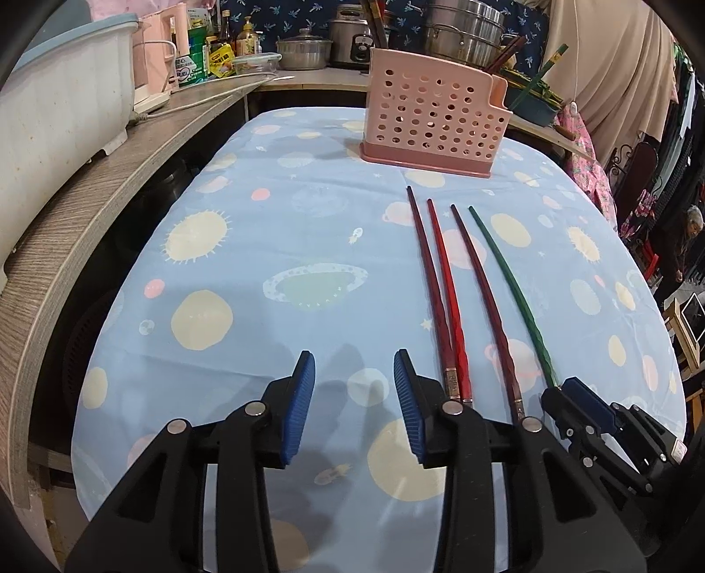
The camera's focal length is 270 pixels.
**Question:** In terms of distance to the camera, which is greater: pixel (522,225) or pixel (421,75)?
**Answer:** Pixel (522,225).

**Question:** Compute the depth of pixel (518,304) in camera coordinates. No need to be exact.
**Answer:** Around 19 cm.

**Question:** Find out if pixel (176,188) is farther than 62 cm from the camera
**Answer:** No.

